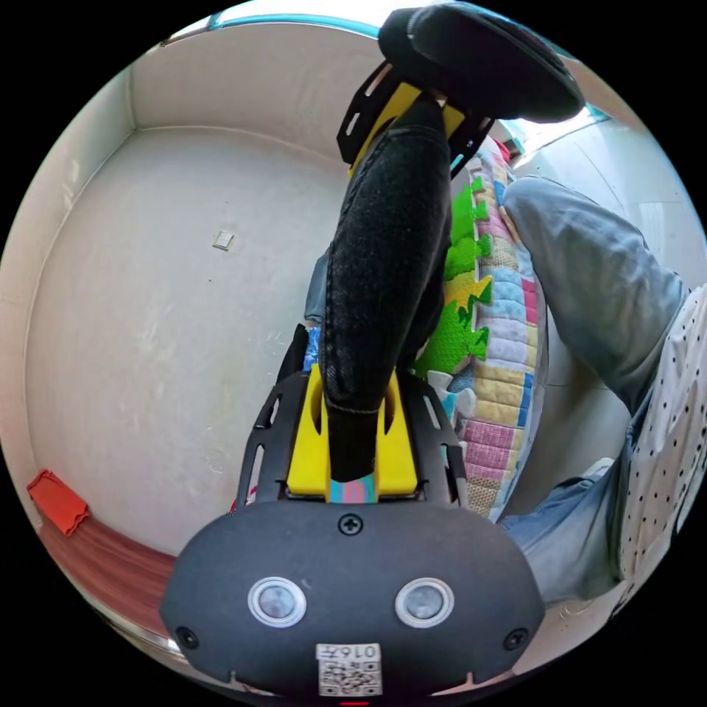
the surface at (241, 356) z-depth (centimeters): 119.4
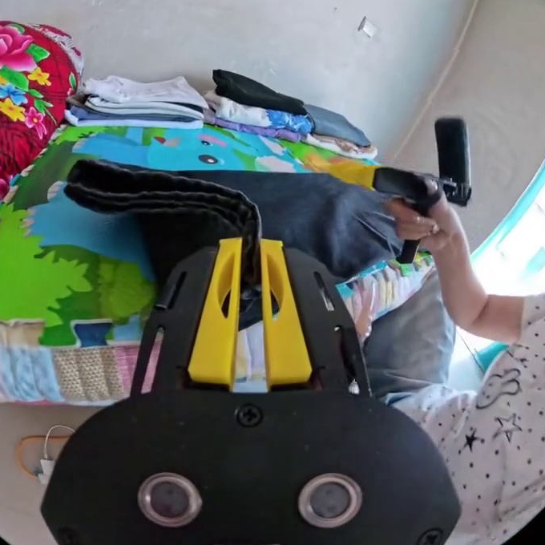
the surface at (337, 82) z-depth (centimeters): 110.7
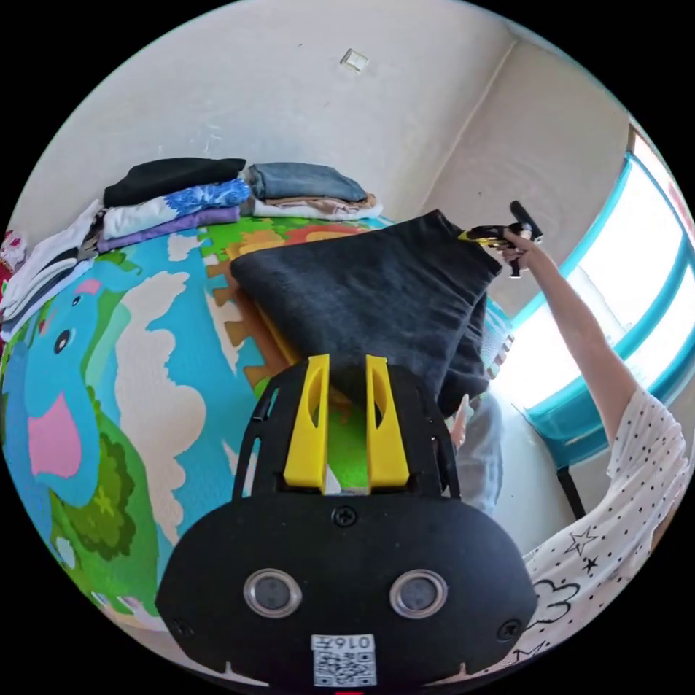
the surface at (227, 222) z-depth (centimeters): 48.8
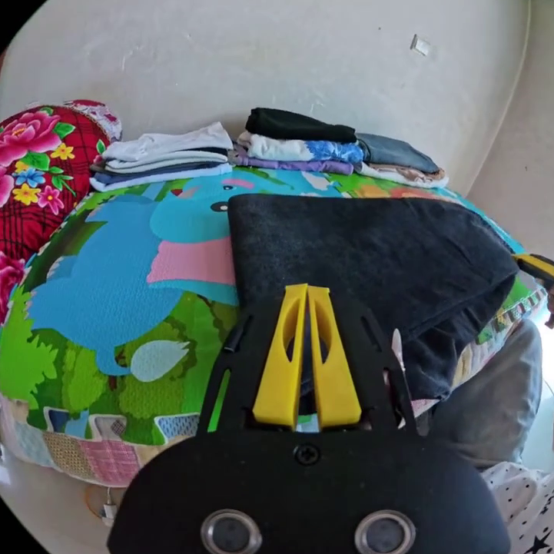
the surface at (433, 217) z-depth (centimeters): 43.4
